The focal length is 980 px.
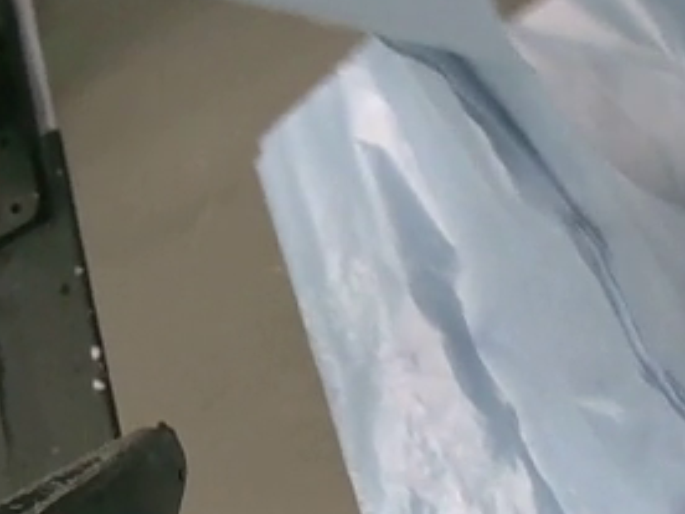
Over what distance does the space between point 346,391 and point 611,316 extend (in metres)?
0.117

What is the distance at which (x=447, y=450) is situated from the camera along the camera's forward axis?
0.378 m

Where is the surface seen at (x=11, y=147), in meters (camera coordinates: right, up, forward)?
(-0.169, 0.055, 0.533)

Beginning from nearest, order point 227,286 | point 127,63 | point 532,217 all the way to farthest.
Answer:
1. point 532,217
2. point 227,286
3. point 127,63

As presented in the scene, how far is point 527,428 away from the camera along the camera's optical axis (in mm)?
364

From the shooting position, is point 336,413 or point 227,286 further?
point 227,286

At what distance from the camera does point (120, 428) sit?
0.467 m

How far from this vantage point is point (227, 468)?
42.9 cm

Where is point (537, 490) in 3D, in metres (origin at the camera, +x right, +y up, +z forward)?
(0.073, -0.088, 0.356)

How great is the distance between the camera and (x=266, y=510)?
415mm

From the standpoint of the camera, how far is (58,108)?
538 mm

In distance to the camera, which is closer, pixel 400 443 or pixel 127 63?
pixel 400 443

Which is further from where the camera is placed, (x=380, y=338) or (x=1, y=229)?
(x=1, y=229)

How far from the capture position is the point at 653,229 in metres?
0.350

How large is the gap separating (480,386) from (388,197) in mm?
91

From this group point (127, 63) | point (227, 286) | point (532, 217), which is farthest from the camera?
point (127, 63)

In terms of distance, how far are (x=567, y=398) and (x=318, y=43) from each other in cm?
20.5

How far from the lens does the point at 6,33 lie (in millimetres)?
560

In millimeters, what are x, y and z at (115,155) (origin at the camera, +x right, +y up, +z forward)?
(-111, 50, 509)

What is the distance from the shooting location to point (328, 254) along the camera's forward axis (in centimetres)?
42.7

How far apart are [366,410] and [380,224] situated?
79 millimetres

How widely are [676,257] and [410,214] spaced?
115 mm

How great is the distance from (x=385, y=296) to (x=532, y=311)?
0.216ft
